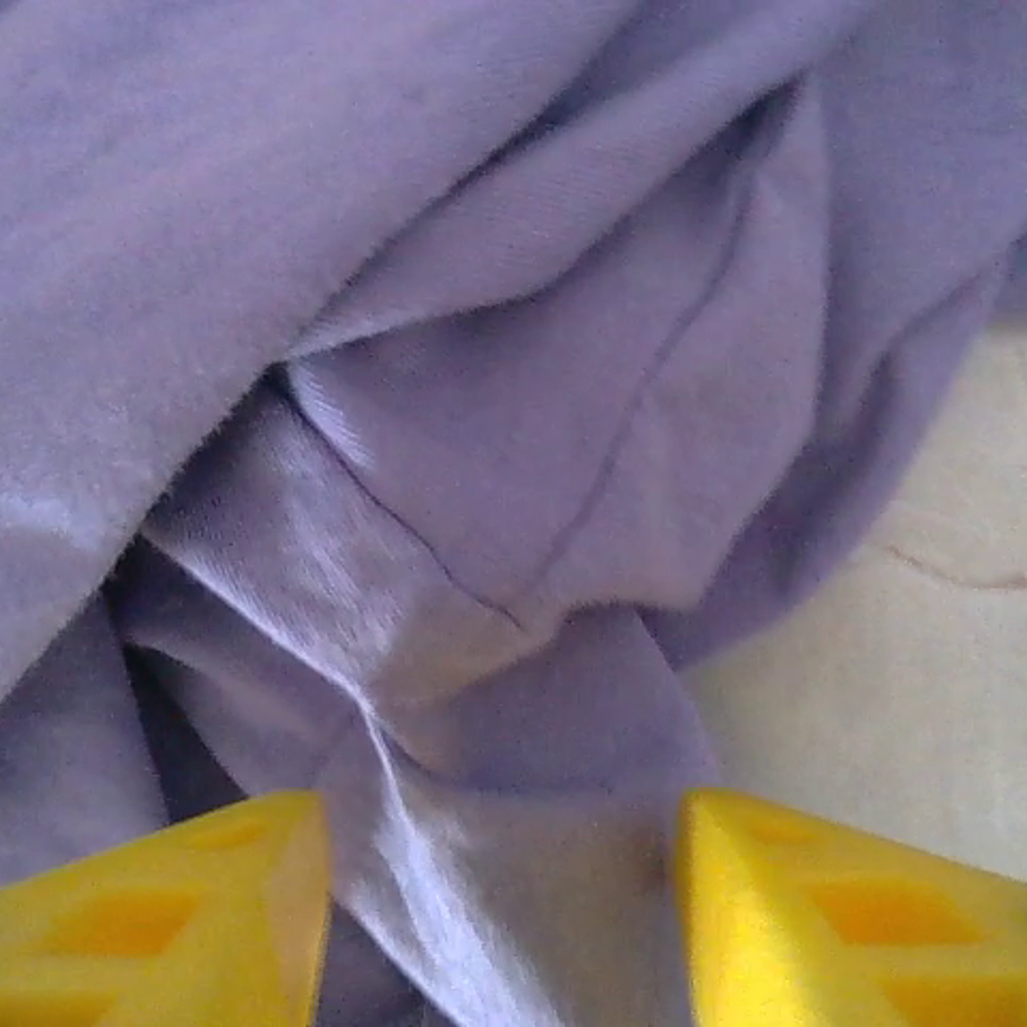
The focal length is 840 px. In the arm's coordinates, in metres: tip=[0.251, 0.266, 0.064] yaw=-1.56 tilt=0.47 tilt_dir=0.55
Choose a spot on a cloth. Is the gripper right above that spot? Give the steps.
Cloth: pixel (416, 373)
Going straight down, the gripper lands at: (497, 833)
Offset right in the picture ≈ -0.006 m
Offset up in the picture ≈ 0.051 m
Picture right, in the arm's axes = (cos(yaw), sin(yaw)) = (cos(-1.56), sin(-1.56)) = (0.011, -1.000)
Picture up, in the arm's axes = (-sin(yaw), cos(yaw)) = (1.000, 0.011)
Move = offset right · picture right + offset up · picture up = -0.006 · (0.011, -1.000) + 0.051 · (1.000, 0.011) = (0.051, 0.007) m
Target = tip + move = (0.251, 0.266) + (0.051, 0.007) = (0.302, 0.273) m
Length of the move = √(0.051² + 0.007²) = 0.051 m
Lined up (within 0.02 m)? 0.051 ≥ 0.02, so no
